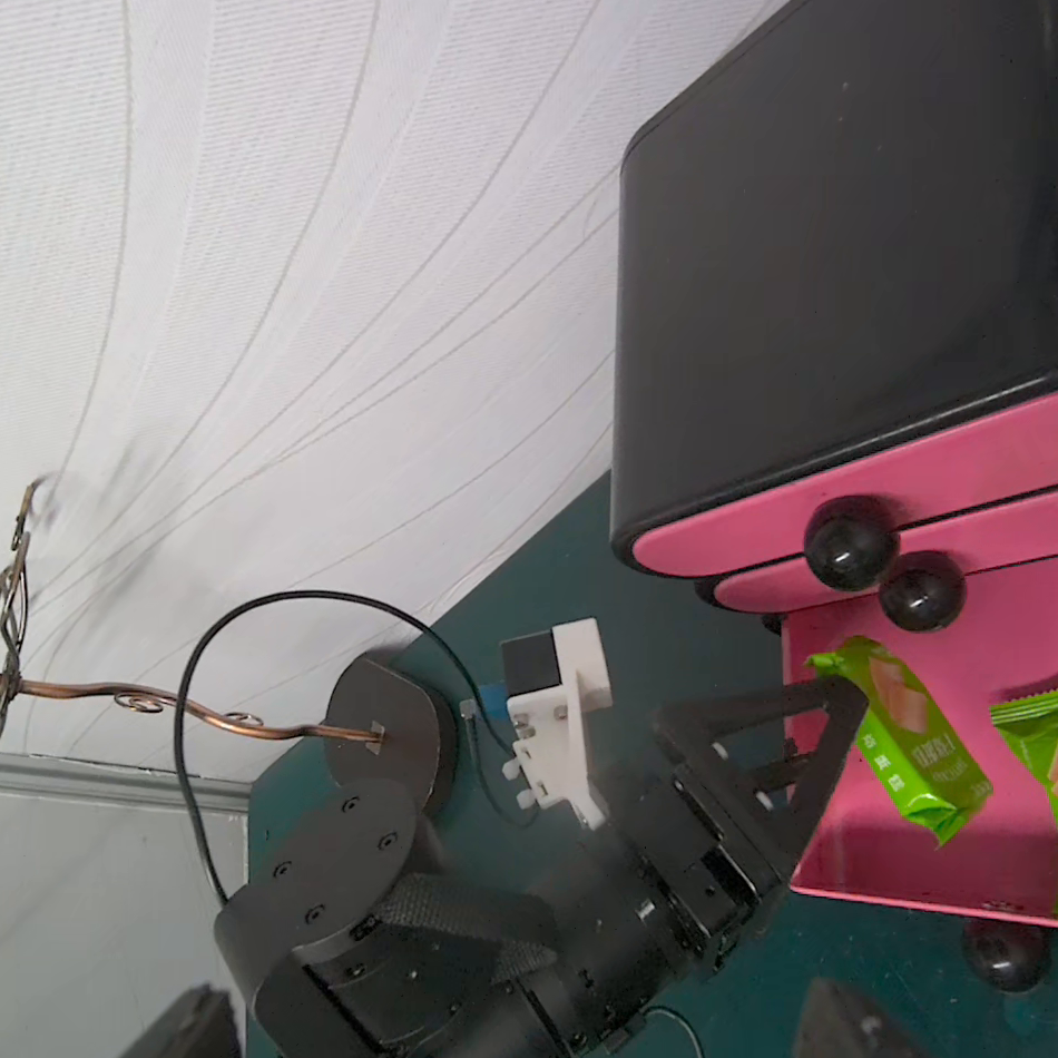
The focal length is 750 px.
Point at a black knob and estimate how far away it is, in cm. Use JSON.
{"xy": [853, 538], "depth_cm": 25.3}
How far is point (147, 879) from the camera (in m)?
0.848
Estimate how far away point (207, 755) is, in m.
0.877
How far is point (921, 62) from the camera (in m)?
0.254
